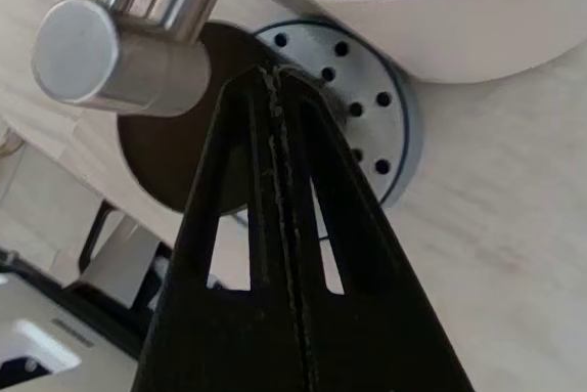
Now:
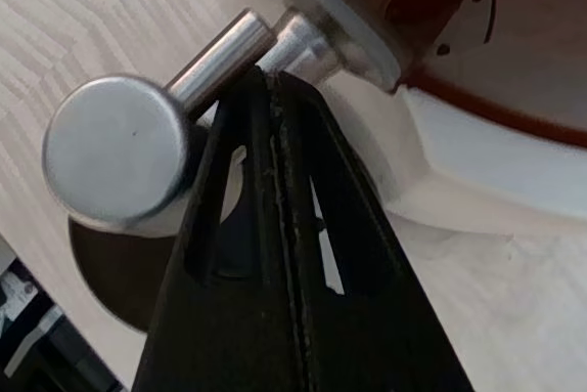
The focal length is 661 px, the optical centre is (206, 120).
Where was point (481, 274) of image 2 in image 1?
[531, 114]
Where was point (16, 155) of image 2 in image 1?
[104, 132]
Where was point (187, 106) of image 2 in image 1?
[114, 6]
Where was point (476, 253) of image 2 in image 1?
[521, 96]
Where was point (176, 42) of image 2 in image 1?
out of view
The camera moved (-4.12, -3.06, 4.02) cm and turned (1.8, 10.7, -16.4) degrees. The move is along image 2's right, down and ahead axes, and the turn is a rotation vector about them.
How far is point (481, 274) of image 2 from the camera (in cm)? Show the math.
Same point in image 1: (531, 114)
Lens distortion: small
With the camera's turn undone = (531, 114) rotated by (-1.8, -10.7, 16.4) degrees = (378, 203)
Disparity in x = 378 - 481 = -103 px
Pixels from centre = 378 - 206 = 172 px
Depth = (focal length * move right - pixels from centre * move ahead) / disparity = (661 * (-4.12) - 172 * 4.02) / (-103) = (-2723.32 - 691.44) / (-103) = -3414.76 / (-103) = 33.2 cm
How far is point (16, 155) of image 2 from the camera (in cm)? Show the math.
Same point in image 1: (104, 132)
Lens distortion: small
With the camera's turn undone = (104, 132) rotated by (-1.8, -10.7, 16.4) degrees = (-28, 105)
Disparity in y = 105 - 155 = -50 px
Pixels from centre = 105 - 120 = -15 px
Depth = (focal length * move down - pixels from centre * move ahead) / disparity = (661 * (-3.06) - (-15) * 4.02) / (-50) = (-2022.66 - (-60.3)) / (-50) = -1962.36 / (-50) = 39.2 cm
